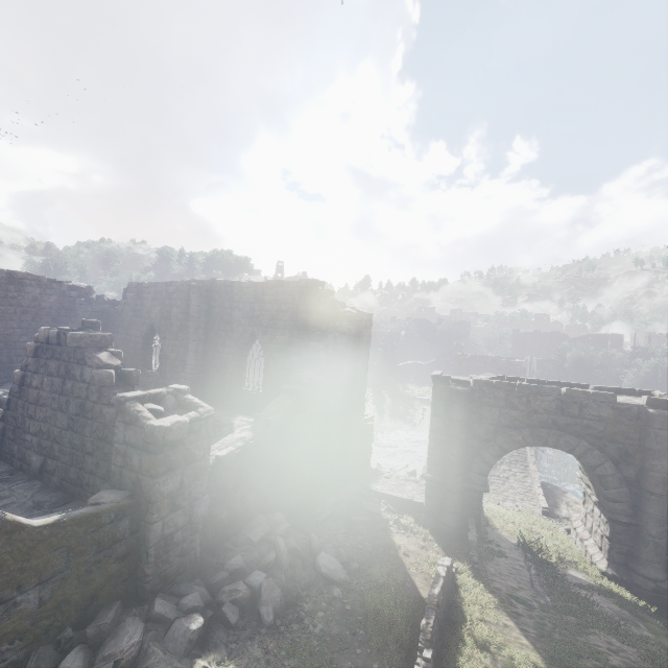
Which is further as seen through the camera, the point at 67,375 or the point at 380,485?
the point at 380,485

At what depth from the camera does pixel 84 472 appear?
7852mm

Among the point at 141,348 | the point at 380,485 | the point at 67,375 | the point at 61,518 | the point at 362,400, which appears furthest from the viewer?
the point at 141,348

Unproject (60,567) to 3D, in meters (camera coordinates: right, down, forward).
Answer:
(-4.32, 3.68, 5.27)

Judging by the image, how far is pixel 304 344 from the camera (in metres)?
16.5

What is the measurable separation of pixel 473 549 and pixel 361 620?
470cm

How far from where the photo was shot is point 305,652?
617 centimetres

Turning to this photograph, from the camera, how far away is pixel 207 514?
309 inches

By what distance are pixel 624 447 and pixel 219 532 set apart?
1216 centimetres

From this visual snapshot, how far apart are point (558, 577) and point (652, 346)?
4696 cm

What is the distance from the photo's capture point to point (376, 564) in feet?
30.7

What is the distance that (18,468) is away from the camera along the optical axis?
9242 millimetres

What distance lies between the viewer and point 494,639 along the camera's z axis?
6.73 meters

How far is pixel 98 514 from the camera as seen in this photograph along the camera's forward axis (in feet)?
18.7

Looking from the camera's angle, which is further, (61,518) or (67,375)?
(67,375)

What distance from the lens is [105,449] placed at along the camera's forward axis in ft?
24.6

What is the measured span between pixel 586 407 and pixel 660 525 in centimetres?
371

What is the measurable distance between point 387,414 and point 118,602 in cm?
3534

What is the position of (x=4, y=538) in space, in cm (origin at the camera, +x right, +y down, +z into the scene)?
(-455, 282, 462)

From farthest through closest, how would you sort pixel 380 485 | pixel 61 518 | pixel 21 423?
pixel 380 485 → pixel 21 423 → pixel 61 518

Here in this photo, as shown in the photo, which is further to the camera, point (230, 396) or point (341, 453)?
point (230, 396)

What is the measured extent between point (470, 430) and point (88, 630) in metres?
11.1

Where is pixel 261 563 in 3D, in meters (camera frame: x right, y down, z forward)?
(-1.70, 5.36, 7.82)
